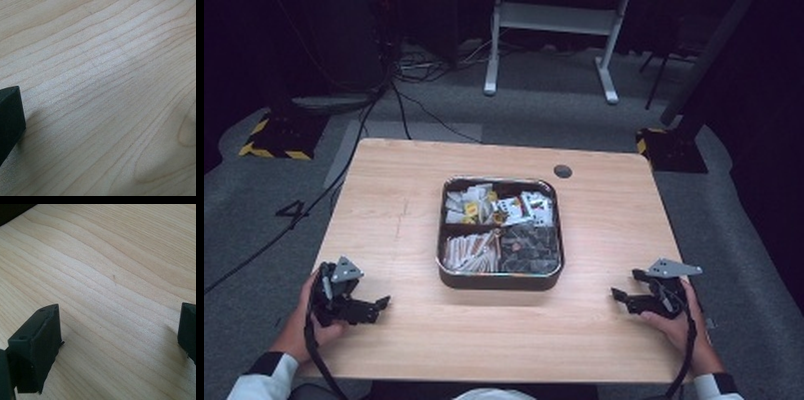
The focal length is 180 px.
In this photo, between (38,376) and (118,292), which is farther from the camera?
(118,292)

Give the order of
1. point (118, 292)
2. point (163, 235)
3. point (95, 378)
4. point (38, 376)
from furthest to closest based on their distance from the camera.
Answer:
point (163, 235)
point (118, 292)
point (95, 378)
point (38, 376)

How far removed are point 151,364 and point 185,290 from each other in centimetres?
5.8

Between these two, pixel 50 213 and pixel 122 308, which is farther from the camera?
pixel 50 213

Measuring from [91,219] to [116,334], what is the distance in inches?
4.35

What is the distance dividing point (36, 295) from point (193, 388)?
11.0 centimetres

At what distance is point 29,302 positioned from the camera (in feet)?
0.395

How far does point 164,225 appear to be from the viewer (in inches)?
6.07

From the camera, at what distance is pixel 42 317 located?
7.6 cm

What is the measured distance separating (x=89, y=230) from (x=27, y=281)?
0.069 meters

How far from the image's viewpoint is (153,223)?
0.156m

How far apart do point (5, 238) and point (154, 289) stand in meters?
0.128

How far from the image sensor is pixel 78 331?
109mm

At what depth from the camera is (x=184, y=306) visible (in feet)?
0.274

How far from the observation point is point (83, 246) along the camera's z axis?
14.4 cm

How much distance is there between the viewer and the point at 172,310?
0.113m

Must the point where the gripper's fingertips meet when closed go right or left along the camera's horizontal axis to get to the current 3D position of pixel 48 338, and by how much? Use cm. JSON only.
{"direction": "left", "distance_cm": 3.4}

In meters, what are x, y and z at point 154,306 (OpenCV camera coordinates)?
(0.037, 0.003, 0.115)

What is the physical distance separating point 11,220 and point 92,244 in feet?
0.263

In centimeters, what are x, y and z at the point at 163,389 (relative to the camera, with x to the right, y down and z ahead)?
(3.5, 4.6, 9.2)

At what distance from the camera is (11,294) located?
12.4 cm

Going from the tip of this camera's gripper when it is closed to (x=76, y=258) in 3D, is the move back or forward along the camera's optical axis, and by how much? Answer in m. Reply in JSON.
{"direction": "forward", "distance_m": 0.026}

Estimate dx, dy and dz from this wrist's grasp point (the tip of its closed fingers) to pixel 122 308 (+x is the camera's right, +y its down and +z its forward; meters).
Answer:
(0.003, -0.002, 0.004)

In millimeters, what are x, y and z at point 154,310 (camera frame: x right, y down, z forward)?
(37, 6, 114)

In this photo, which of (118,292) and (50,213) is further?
(50,213)

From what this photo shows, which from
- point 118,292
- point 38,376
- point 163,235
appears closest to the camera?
point 38,376

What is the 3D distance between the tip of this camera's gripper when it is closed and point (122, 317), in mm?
4
